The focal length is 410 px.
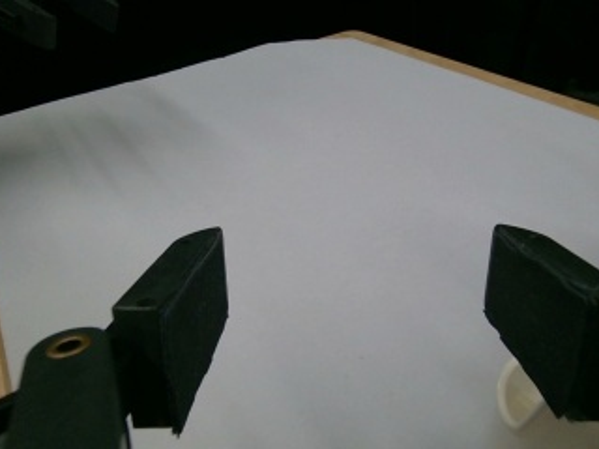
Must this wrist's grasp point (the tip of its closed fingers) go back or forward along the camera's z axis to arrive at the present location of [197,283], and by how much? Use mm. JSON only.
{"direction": "back", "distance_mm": 34}

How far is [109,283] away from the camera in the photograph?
26.8 cm

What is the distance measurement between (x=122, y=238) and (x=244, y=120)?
0.606 feet

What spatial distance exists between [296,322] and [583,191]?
0.809 feet

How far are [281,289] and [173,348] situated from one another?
0.186m

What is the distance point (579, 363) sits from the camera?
66 mm

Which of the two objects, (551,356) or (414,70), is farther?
(414,70)

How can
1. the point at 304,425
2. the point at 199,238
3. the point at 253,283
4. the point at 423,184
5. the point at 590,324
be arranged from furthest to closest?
the point at 423,184 → the point at 253,283 → the point at 304,425 → the point at 199,238 → the point at 590,324

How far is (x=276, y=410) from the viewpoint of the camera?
0.196m

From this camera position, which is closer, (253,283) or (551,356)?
(551,356)

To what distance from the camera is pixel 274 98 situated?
1.515 ft

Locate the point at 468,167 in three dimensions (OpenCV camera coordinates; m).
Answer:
(0.144, -0.049, 0.338)

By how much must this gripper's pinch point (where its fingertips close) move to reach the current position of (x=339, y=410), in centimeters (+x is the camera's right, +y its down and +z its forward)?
(0.4, 8.2, 8.1)

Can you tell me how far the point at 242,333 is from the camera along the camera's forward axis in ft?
0.758

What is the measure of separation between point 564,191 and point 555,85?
1838mm

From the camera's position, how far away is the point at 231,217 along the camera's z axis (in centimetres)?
30.9

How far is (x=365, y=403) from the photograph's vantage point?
0.195 meters

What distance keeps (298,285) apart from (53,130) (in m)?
0.342

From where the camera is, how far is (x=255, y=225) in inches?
11.84

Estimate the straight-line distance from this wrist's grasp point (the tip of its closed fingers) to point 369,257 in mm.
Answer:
160

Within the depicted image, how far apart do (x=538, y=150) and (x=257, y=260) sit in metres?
0.268

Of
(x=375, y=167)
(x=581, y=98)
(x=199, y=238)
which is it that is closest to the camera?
(x=199, y=238)

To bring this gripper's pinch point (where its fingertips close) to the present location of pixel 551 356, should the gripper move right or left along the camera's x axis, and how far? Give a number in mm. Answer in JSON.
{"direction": "right", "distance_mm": 31}

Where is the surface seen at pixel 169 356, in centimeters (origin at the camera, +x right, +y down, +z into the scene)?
(-2.1, 2.1, 6.7)

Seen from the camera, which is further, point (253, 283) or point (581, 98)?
point (581, 98)

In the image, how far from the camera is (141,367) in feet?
0.222

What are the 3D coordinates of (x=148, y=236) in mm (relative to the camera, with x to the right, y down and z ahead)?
(-108, 9, 300)
